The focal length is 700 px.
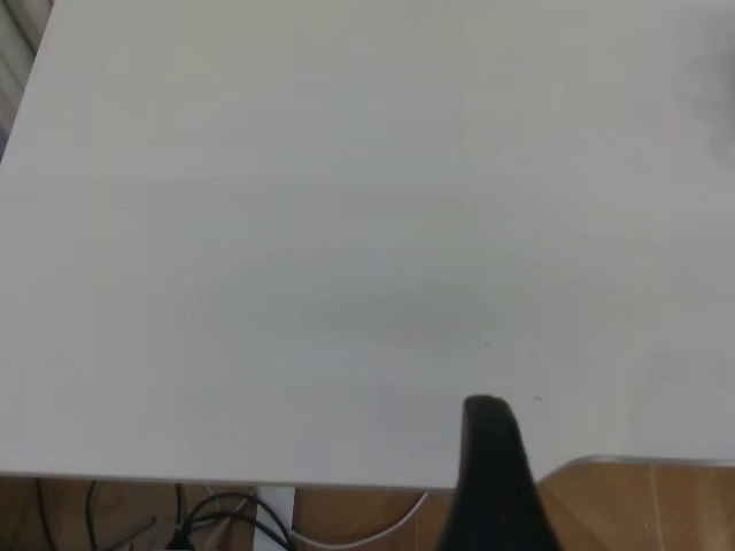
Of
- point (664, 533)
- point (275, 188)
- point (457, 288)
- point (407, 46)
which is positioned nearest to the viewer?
point (457, 288)

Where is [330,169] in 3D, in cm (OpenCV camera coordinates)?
(-3.7, -9.3, 57.2)

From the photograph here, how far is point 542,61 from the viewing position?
0.612 m

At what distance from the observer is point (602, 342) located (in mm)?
500

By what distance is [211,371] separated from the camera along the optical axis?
1.641ft

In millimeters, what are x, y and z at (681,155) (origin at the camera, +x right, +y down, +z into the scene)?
(244, -102, 565)

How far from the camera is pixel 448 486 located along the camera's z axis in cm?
9.6

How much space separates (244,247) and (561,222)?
0.245m

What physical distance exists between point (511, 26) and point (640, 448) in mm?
378

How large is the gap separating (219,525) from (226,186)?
2.931 ft

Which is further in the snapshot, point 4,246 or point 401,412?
point 4,246

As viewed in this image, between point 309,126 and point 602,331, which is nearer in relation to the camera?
point 602,331

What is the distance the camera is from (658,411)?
18.80 inches

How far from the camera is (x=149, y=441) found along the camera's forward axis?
481mm

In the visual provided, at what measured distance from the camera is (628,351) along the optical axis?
0.496 metres

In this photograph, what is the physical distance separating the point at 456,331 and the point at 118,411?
243mm

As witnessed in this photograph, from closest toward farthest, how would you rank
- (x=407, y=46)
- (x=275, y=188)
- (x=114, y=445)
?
(x=114, y=445)
(x=275, y=188)
(x=407, y=46)

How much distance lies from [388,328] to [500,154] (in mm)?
177

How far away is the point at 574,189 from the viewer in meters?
0.555

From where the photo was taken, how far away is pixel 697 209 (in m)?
0.543

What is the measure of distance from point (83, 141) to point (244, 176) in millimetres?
142

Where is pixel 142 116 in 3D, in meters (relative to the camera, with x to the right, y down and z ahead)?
(-0.197, -0.142, 0.601)
